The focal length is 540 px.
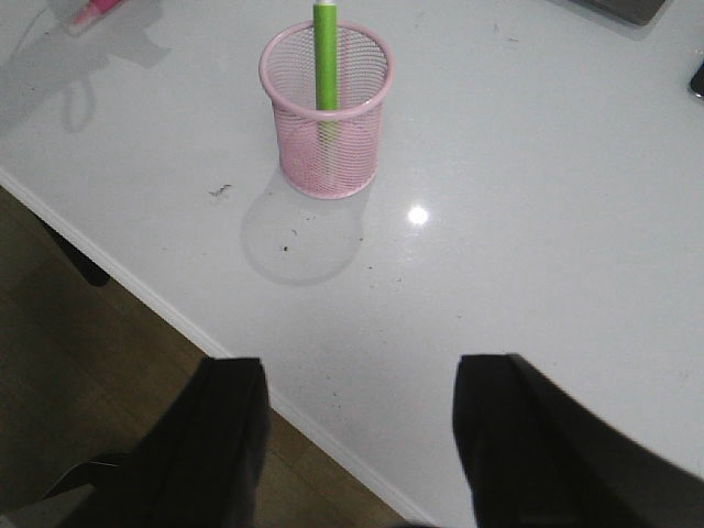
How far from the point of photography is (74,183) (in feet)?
1.41

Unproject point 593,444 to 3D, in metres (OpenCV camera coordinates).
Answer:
(0.036, 0.028, 0.080)

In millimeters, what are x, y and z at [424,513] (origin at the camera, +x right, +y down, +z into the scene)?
(45, 155, 324)

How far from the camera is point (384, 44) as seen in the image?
36.8 cm

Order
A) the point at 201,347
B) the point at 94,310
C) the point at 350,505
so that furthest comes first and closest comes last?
the point at 94,310
the point at 350,505
the point at 201,347

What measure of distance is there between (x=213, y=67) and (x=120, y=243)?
189 millimetres

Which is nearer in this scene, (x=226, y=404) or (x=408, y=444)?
(x=226, y=404)

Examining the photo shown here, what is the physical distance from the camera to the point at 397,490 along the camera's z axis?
330 mm

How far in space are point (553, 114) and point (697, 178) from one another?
125 millimetres

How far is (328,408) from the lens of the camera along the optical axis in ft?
1.15

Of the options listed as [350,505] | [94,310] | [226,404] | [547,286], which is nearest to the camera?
[226,404]

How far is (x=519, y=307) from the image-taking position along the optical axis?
1.271 ft

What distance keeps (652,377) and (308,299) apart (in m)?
0.24

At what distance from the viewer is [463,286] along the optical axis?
15.51 inches

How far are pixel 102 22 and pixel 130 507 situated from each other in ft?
1.80

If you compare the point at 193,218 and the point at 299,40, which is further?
the point at 193,218

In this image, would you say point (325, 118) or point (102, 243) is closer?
point (325, 118)

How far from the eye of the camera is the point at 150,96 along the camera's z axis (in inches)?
18.70

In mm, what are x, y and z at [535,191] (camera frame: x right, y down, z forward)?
(150, -48, 436)

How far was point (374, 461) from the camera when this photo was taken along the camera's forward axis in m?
0.34

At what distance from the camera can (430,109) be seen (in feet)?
1.56

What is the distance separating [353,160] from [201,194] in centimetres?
12.6

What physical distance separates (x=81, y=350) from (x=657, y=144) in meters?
1.16
